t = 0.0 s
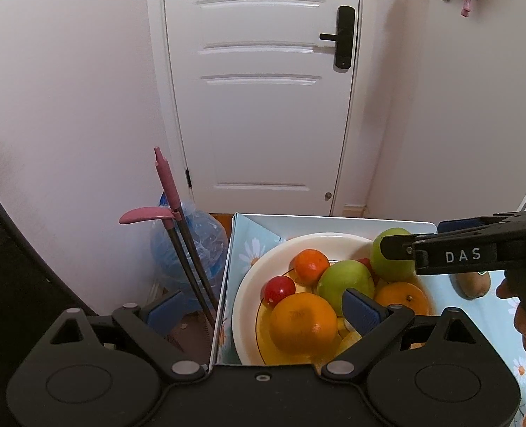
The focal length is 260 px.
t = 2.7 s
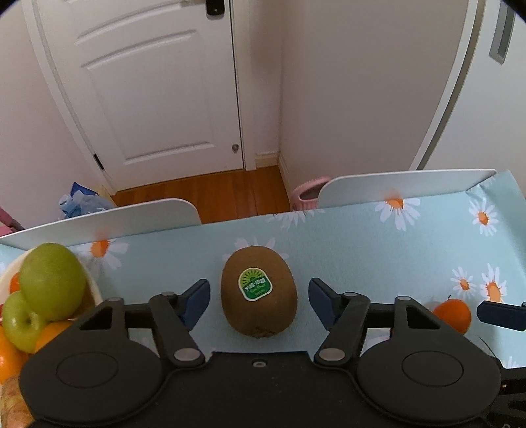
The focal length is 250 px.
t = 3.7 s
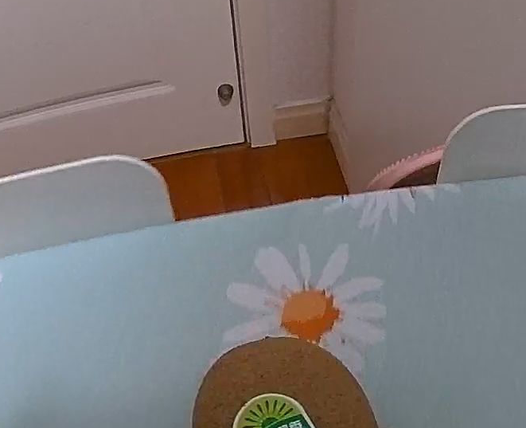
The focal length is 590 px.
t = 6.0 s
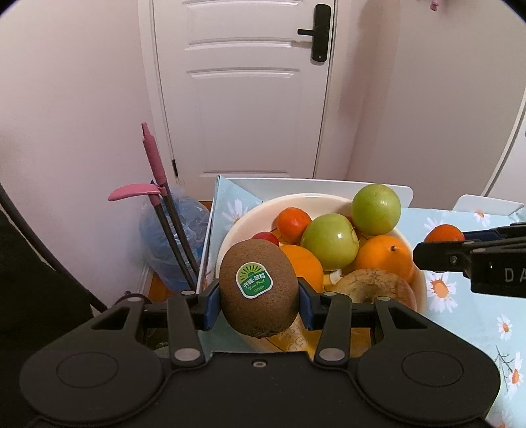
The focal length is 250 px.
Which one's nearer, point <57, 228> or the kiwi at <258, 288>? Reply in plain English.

The kiwi at <258, 288> is closer.

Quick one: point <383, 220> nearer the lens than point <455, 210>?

Yes

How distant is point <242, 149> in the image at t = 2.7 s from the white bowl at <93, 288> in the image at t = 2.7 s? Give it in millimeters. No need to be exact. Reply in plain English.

The distance is about 1163 mm.

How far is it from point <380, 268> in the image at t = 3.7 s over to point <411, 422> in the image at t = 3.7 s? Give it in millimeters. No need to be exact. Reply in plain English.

Best guess: 58 mm.

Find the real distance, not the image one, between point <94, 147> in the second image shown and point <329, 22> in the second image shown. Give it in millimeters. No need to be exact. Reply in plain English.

Straight line: 1157 mm.

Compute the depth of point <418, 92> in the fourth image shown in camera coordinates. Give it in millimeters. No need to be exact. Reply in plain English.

The depth is 581 mm.

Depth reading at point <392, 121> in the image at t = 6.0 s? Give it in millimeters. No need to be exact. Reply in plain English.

Approximately 778 mm.

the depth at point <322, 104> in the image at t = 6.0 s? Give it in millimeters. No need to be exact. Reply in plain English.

Looks like 1026 mm.

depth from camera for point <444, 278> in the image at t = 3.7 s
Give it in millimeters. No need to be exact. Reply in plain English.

Looks like 203 mm.

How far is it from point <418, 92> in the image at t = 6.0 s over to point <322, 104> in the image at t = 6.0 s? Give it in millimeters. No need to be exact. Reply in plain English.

Somewhere around 516 mm.

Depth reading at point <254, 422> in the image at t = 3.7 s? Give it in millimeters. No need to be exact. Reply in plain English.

I'd estimate 125 mm.

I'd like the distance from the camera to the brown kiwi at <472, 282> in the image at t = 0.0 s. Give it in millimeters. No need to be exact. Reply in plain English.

About 240 mm from the camera.

